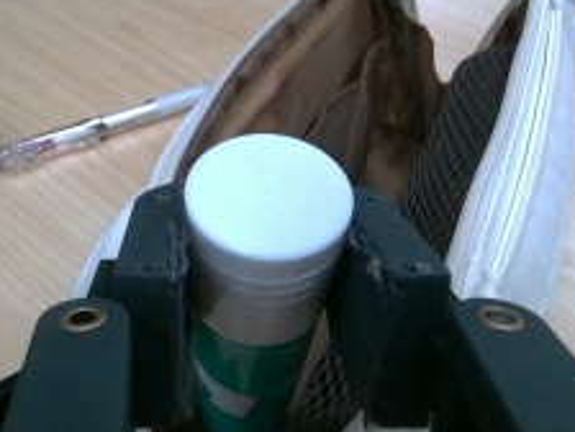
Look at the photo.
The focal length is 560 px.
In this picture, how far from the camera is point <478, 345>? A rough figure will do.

Approx. 3in.

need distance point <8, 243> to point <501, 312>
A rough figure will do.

Approx. 8in.

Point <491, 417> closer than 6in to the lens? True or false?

True.

